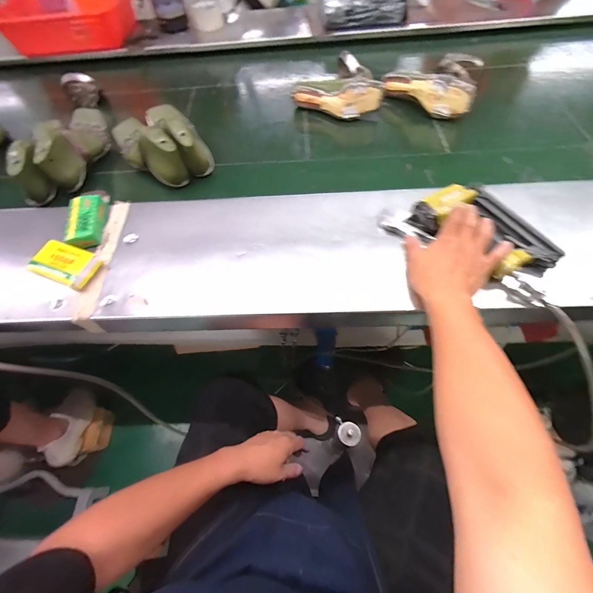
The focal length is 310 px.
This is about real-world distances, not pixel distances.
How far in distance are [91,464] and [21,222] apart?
0.875 meters

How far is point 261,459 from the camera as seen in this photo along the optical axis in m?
0.500

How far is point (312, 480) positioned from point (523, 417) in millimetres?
916

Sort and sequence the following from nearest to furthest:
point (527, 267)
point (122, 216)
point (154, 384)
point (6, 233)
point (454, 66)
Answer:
1. point (527, 267)
2. point (122, 216)
3. point (6, 233)
4. point (454, 66)
5. point (154, 384)

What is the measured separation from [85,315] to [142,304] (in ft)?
0.290

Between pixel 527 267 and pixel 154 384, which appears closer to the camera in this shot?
pixel 527 267

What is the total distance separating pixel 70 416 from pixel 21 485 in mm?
231

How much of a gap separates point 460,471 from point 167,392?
1.117m

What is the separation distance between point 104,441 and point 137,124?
41.29 inches

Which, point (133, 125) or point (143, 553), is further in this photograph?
point (133, 125)

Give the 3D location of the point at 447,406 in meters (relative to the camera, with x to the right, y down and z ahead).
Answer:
(0.161, 0.117, 0.327)

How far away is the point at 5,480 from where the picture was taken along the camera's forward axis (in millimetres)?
988

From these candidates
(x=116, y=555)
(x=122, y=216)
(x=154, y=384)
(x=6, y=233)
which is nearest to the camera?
(x=116, y=555)

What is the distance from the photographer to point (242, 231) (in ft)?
1.774

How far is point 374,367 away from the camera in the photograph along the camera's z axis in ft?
3.321

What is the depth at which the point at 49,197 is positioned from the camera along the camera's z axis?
0.670m

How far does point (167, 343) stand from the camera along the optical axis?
1.079 metres

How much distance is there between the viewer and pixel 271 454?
0.512 metres

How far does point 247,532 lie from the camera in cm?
46.9

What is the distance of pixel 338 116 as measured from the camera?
28.18 inches

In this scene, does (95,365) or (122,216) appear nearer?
(122,216)

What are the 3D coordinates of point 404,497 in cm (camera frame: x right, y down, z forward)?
(18.6, 34.5, 53.3)

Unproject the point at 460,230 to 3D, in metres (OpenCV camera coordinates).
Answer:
(0.242, -0.098, 0.444)
